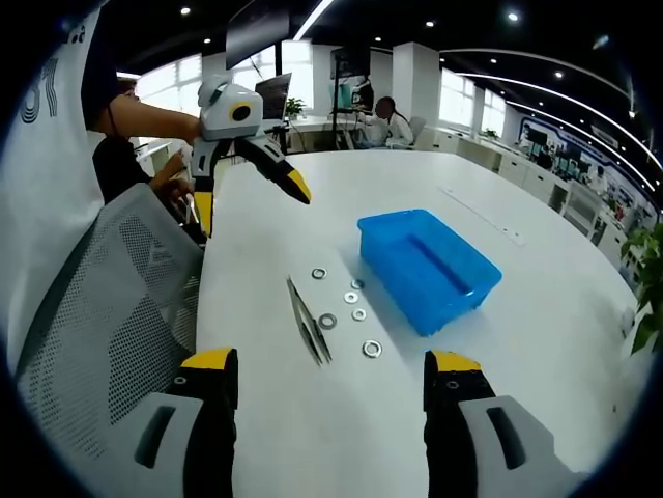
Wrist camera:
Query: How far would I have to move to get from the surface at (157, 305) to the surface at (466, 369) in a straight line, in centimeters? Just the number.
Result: 31
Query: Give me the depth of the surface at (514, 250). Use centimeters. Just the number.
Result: 33
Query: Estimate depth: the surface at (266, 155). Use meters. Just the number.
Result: 0.25
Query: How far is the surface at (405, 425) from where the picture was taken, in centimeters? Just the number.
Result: 14
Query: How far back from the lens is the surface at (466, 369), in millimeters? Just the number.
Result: 68
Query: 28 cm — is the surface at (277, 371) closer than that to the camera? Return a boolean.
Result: True
